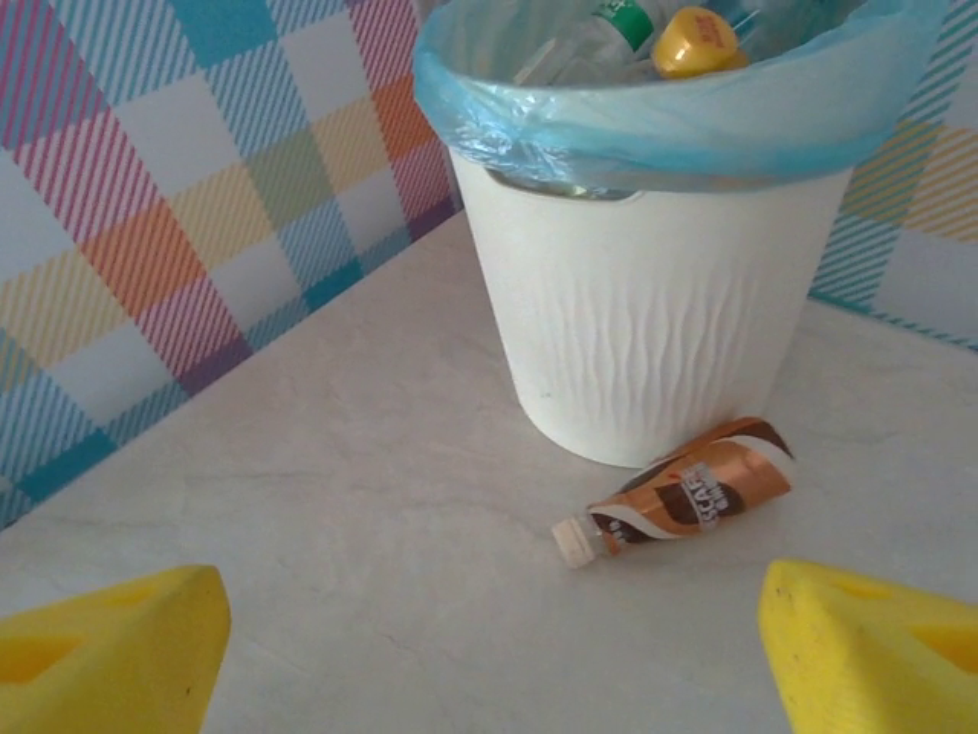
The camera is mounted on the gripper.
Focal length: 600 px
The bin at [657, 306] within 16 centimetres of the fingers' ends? nope
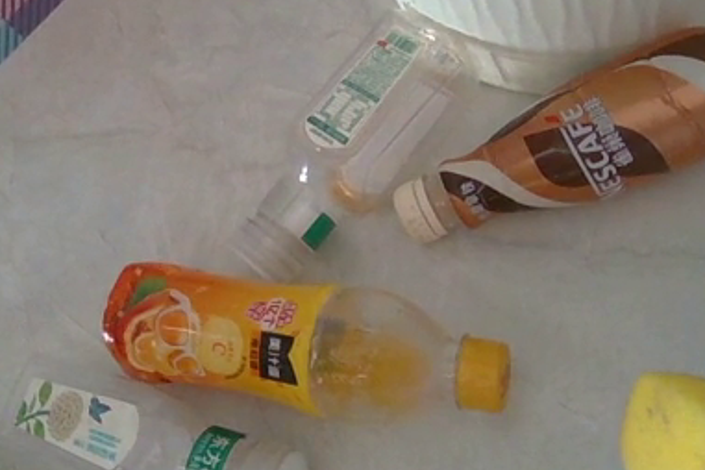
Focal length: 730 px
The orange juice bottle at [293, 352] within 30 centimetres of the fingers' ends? yep
